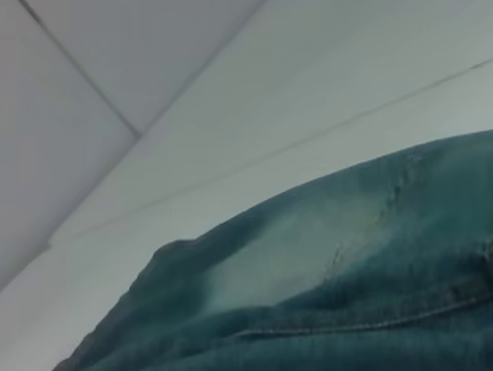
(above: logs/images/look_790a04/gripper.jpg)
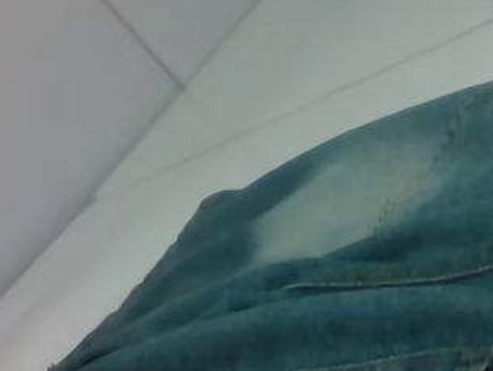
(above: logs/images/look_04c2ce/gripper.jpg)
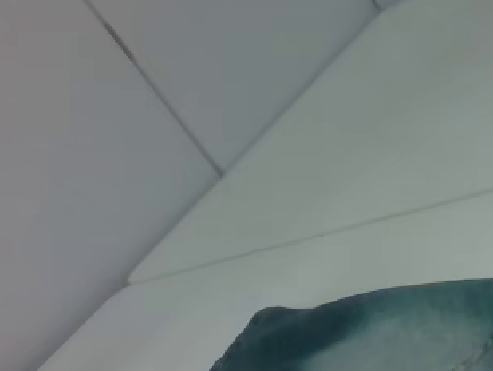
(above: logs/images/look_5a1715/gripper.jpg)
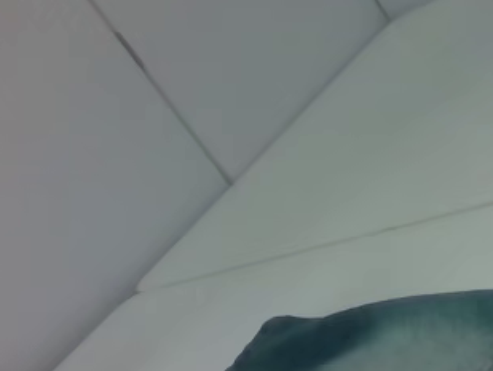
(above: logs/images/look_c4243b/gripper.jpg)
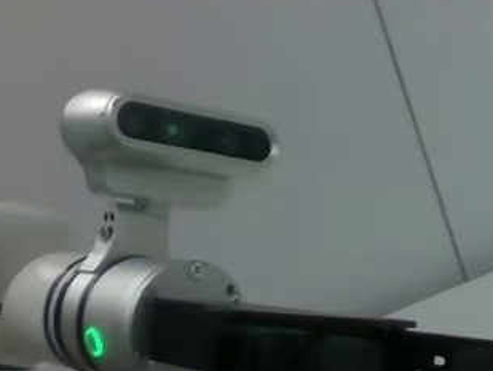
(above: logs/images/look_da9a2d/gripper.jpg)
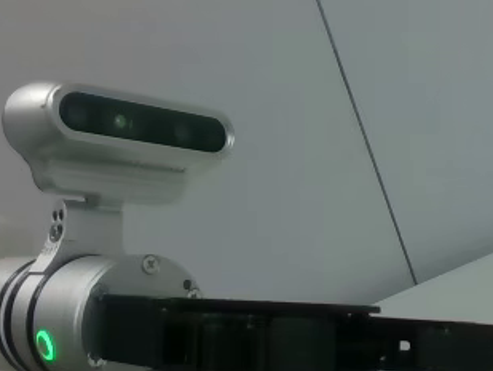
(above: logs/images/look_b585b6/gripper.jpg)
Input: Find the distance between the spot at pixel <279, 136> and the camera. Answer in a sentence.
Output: It's about 843 millimetres away.
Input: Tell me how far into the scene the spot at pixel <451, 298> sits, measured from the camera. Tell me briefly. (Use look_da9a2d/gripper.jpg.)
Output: 849 millimetres.
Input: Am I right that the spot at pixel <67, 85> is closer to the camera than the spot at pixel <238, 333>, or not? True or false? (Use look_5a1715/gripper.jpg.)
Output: False.
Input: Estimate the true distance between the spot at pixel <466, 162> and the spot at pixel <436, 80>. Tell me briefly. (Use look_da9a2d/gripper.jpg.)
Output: Roughly 81 millimetres.
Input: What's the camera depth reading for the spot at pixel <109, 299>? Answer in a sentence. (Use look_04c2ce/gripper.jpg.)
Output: The spot at pixel <109, 299> sits about 727 millimetres away.
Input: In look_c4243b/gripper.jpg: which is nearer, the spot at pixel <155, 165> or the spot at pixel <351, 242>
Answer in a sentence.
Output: The spot at pixel <351, 242> is nearer the lens.
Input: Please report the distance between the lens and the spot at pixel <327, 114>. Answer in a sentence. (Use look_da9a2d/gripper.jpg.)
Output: The spot at pixel <327, 114> sits about 845 millimetres away.
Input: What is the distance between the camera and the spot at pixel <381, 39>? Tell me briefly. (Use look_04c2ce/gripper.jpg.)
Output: 751 millimetres, roughly.
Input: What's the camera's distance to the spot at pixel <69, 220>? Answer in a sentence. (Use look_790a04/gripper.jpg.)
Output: The camera is 1083 millimetres from the spot at pixel <69, 220>.
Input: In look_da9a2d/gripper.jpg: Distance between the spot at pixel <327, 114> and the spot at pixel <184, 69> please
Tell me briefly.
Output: Best guess: 130 millimetres.
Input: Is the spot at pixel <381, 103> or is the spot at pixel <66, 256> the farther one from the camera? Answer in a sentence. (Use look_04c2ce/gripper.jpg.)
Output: The farther one is the spot at pixel <66, 256>.
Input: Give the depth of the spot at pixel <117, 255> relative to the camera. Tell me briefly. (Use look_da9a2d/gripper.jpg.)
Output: Maybe 494 millimetres.
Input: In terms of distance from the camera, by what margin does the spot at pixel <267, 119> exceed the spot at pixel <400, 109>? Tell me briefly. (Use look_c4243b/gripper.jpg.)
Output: About 228 millimetres.
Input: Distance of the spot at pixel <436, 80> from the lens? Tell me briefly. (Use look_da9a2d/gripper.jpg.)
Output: 850 millimetres or so.
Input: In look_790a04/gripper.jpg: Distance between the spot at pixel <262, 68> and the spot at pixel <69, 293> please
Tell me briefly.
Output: Close to 349 millimetres.
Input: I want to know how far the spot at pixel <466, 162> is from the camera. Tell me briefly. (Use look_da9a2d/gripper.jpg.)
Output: Looks like 870 millimetres.
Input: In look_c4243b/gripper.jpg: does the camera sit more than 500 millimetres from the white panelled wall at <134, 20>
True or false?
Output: True.
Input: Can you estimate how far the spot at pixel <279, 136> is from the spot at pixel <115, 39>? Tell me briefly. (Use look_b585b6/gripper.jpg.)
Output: About 159 millimetres apart.
